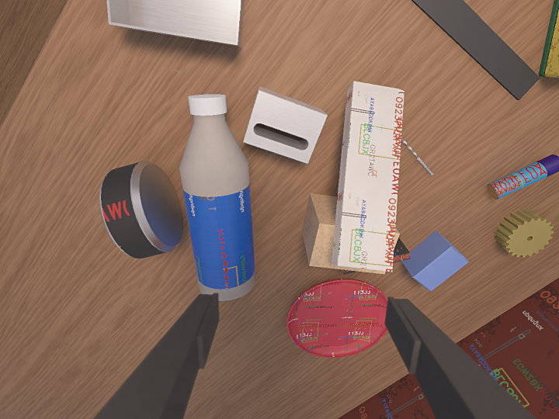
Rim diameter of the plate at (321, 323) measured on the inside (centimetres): 13
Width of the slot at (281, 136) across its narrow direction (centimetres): 1
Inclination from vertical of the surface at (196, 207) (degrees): 61
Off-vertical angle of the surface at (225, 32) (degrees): 90
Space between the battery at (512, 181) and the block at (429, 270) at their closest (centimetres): 6
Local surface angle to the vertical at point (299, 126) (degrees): 90
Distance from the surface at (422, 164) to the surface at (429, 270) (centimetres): 11
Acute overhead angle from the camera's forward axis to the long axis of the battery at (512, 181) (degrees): 65
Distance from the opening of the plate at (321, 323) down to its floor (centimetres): 1
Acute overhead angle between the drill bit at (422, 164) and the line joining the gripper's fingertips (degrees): 42
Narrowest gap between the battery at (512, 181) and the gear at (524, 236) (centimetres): 3
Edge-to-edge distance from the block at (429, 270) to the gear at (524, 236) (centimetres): 5
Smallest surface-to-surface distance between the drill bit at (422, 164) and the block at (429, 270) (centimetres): 7
